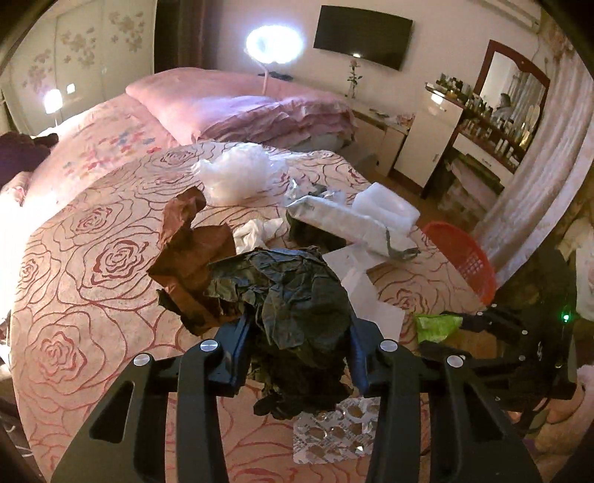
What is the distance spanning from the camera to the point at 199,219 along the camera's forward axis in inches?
9.96

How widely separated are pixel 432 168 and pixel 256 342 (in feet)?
5.49

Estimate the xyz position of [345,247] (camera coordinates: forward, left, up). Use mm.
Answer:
(246, -53, 0)

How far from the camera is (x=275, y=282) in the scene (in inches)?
4.00

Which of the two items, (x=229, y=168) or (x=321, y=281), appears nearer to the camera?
(x=321, y=281)

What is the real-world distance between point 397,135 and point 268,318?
65.63 inches

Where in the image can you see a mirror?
[502, 80]

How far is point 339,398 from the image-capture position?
3.69 inches

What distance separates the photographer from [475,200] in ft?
3.99

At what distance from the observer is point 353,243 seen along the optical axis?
0.23 metres

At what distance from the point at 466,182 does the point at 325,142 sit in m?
1.10

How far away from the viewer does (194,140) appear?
54.3 cm

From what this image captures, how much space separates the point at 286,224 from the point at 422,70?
6.447 feet

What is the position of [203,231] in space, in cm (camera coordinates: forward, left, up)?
(15.3, 6.6, 1.1)

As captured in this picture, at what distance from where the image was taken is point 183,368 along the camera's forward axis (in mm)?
62

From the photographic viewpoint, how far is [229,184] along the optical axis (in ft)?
0.82

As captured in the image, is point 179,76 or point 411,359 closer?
point 411,359

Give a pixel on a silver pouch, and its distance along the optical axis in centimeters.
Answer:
[345,219], 21.9 centimeters

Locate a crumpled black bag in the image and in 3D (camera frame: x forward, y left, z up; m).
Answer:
(297, 294), at (0.097, 0.000, -0.020)
